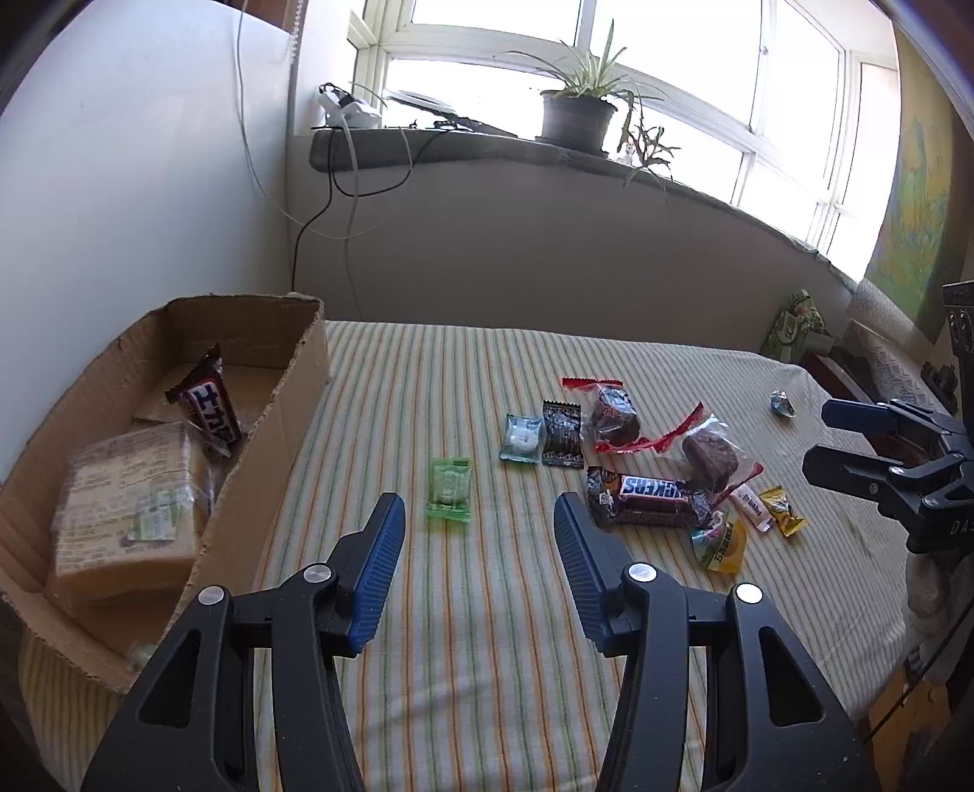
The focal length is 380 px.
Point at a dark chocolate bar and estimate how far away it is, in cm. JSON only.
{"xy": [209, 406], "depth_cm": 16.2}
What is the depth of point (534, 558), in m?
0.18
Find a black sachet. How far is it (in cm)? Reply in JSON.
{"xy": [562, 434], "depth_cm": 24.6}
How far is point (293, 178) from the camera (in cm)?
49.8
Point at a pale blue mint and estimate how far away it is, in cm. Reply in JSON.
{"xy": [521, 439], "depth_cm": 24.2}
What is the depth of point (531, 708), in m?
0.12
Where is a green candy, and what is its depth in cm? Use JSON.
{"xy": [450, 489], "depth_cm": 20.6}
